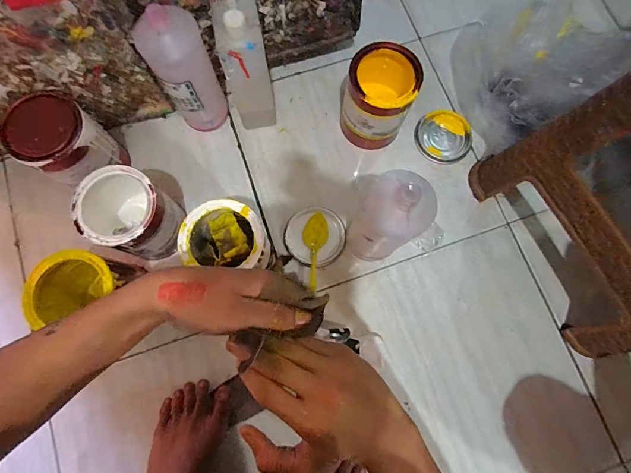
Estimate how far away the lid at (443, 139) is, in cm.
63.8
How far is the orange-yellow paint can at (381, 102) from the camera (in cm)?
57.8
